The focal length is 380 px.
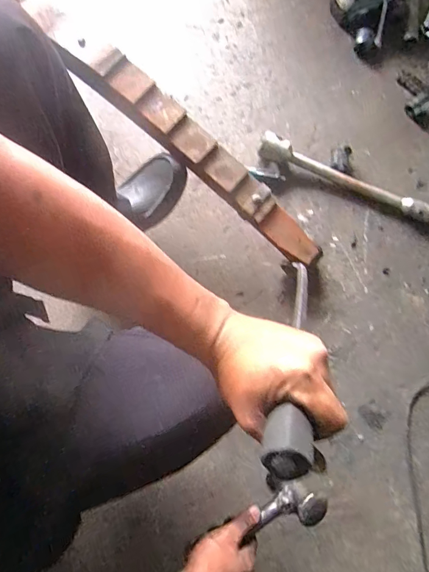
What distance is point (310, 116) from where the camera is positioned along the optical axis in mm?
896

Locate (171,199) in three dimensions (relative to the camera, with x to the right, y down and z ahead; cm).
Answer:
(-8.1, -16.3, 71.7)

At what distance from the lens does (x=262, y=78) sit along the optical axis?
3.046ft

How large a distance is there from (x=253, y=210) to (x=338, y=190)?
0.255 meters

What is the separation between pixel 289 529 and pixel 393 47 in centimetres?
109.4

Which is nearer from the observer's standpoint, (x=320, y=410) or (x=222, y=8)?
(x=320, y=410)

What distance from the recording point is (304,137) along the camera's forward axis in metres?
0.883

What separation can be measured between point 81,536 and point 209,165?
0.703m

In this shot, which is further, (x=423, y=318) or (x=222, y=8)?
(x=222, y=8)

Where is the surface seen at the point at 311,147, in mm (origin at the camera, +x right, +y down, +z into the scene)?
(224, -318, 876)

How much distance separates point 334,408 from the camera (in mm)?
293

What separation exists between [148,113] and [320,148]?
40.9 cm

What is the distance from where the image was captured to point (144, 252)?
0.310 metres

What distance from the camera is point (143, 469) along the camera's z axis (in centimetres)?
46.0

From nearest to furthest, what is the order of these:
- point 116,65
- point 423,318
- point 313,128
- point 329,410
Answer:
point 329,410
point 116,65
point 423,318
point 313,128

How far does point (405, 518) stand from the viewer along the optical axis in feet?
2.367

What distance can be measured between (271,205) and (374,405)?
43.9 cm

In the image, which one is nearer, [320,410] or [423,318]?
[320,410]

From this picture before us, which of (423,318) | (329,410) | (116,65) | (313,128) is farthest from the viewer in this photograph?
(313,128)

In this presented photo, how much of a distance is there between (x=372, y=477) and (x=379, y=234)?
492mm

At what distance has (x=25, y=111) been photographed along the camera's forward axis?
1.241 feet

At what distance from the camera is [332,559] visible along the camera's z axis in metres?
0.698

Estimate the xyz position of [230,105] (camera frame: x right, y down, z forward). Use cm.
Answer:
(3.7, -43.2, 90.9)
